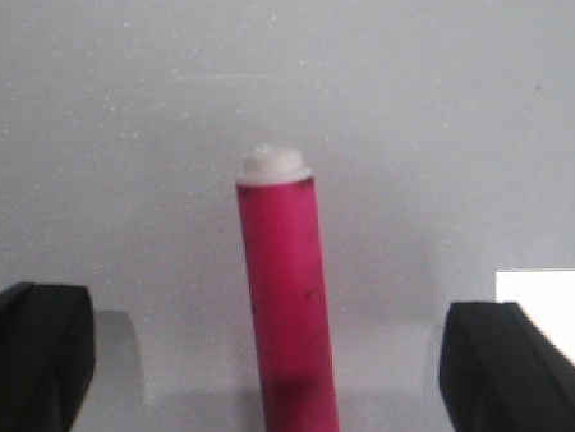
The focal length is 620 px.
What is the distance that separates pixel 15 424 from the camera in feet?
0.243

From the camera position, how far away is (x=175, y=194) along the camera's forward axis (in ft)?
0.433

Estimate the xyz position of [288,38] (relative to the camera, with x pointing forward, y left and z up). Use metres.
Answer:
(0.128, 0.000, 0.037)

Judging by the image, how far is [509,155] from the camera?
5.25 inches

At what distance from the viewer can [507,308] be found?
105mm

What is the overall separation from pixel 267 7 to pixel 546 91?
6.1cm

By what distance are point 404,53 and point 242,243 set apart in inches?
2.06

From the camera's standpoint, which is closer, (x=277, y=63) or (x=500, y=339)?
(x=500, y=339)

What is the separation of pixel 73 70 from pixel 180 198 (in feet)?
0.112

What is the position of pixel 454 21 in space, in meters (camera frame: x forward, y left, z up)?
(0.129, -0.034, 0.040)

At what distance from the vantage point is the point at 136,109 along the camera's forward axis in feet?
0.424

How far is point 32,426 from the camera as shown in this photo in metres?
0.079

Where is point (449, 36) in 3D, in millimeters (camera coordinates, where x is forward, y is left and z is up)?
(129, -33, 37)

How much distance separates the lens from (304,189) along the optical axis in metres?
0.122

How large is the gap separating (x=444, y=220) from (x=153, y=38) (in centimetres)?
7.2

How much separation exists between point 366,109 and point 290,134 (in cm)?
1.7

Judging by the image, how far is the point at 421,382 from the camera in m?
0.140

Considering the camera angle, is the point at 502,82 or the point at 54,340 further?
the point at 502,82

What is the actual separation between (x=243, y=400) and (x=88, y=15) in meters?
0.088

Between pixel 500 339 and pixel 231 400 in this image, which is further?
pixel 231 400

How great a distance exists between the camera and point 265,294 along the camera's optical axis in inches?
4.85
